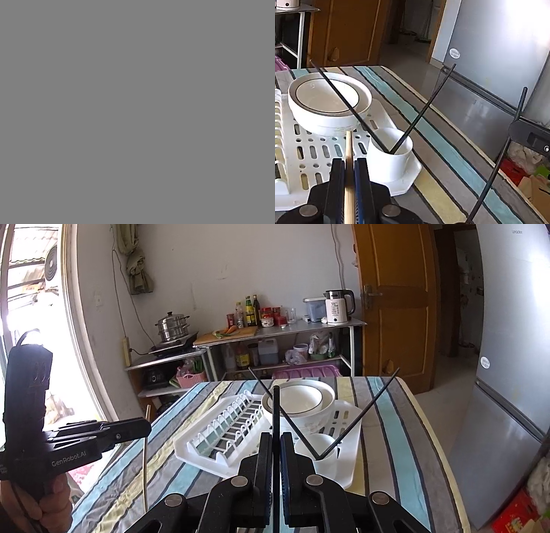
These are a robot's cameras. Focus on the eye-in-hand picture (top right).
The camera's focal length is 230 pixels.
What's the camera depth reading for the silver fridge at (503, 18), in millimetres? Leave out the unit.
926
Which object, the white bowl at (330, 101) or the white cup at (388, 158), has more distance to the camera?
white bowl
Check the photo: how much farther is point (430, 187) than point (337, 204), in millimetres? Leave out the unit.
315
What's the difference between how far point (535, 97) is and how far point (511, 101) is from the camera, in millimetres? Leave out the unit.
389
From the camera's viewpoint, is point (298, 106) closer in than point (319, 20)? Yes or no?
yes
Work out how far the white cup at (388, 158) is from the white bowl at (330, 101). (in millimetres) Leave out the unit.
181
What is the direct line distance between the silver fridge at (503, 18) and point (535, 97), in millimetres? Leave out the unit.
706
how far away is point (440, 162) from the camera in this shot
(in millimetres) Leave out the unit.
458
